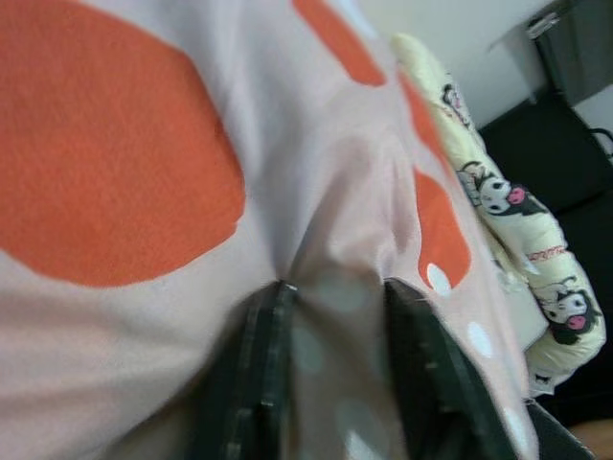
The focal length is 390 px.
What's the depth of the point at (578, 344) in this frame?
97.3 cm
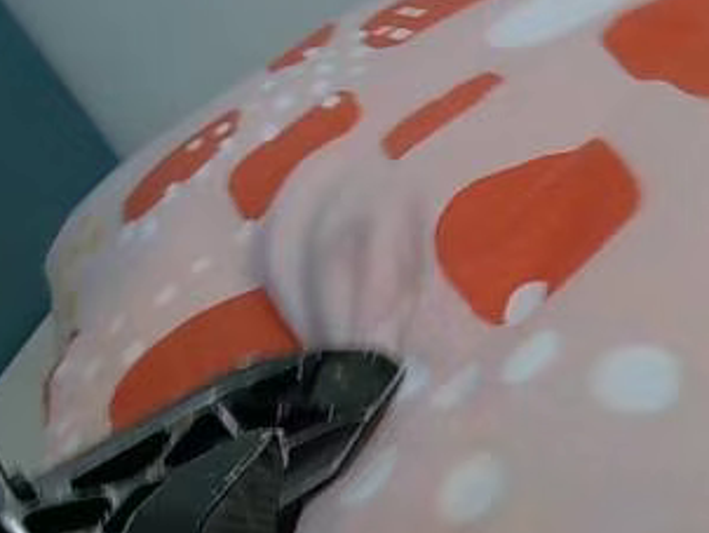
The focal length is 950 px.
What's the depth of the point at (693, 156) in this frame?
16.3 cm
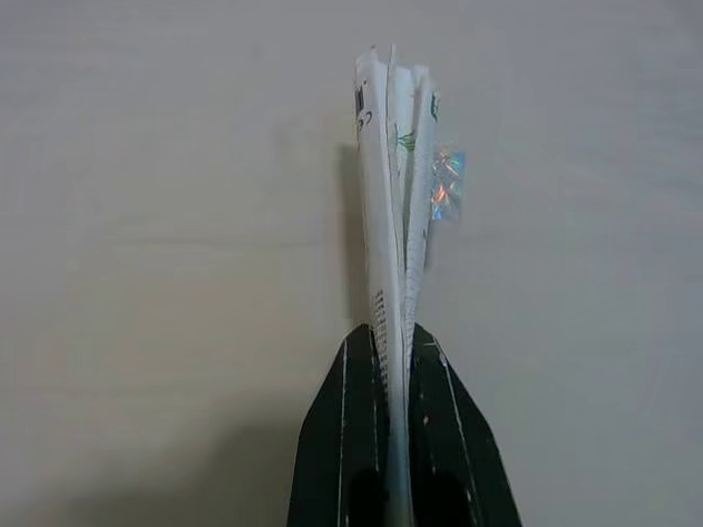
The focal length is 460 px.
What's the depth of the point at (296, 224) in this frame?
14.9 cm
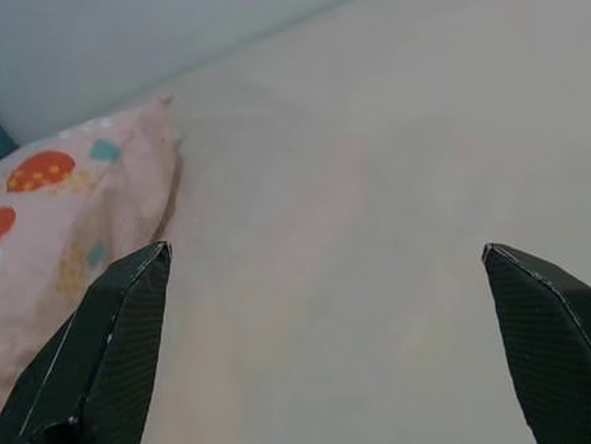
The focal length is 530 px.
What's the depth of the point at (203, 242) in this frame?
53.1 cm
